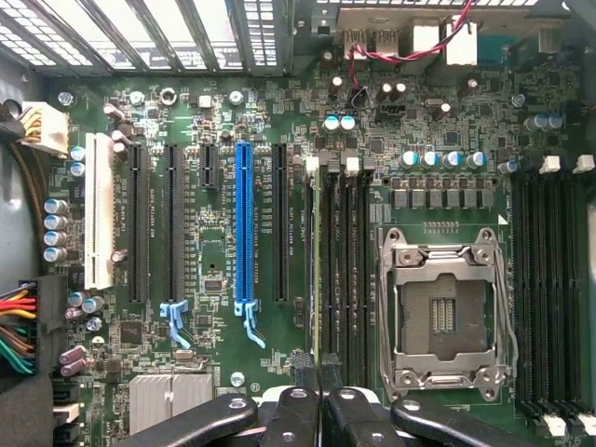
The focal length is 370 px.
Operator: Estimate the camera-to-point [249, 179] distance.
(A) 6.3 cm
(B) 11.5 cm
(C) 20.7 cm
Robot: (C) 20.7 cm
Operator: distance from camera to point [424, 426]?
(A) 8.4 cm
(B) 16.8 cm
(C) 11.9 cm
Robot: (A) 8.4 cm
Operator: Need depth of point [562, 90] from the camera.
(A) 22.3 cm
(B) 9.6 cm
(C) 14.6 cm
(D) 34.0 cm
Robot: (A) 22.3 cm
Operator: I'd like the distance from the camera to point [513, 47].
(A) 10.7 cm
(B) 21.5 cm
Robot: (B) 21.5 cm
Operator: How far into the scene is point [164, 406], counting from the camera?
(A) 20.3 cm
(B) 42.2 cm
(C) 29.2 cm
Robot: (A) 20.3 cm
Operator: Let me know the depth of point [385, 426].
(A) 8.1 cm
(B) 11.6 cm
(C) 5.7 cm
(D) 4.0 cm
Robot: (A) 8.1 cm
